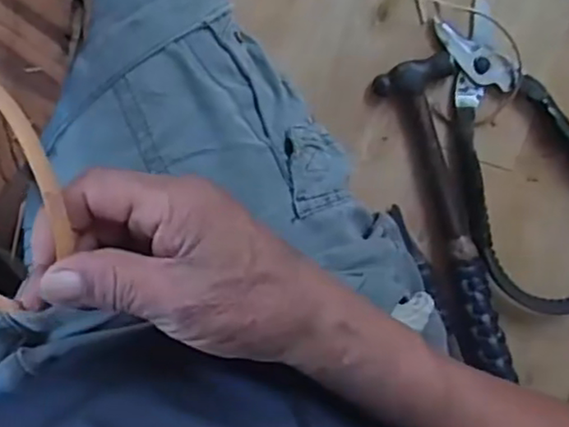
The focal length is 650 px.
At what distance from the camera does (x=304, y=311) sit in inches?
10.05

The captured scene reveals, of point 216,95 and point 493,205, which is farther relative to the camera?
point 493,205

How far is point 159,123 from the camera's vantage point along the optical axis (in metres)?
0.35

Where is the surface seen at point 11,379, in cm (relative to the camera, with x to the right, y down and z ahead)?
(-14.4, 8.8, 34.3)

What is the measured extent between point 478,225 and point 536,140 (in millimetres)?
72

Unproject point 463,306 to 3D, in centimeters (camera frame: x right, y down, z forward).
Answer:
(12.4, 6.5, 44.9)

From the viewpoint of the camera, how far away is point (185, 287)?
0.24m

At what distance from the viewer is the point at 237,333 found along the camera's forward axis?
0.815 ft

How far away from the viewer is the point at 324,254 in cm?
37.2

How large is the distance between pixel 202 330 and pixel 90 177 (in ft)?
0.24

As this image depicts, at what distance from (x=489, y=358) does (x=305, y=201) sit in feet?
0.61

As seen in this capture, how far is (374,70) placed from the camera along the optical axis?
0.45 meters

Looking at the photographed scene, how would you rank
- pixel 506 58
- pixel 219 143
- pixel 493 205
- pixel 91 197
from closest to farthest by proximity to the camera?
pixel 91 197, pixel 219 143, pixel 506 58, pixel 493 205

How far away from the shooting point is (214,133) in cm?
35.3

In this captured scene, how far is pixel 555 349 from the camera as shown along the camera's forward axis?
0.49 meters

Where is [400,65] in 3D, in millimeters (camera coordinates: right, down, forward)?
(79, -100, 438)

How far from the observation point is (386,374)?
0.880ft

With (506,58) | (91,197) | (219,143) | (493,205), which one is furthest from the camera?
(493,205)

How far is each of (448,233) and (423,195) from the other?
0.104ft

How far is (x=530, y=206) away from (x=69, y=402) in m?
0.34

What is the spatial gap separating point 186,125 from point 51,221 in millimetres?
122

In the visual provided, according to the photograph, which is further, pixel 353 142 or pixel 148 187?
pixel 353 142

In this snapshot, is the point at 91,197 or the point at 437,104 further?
the point at 437,104
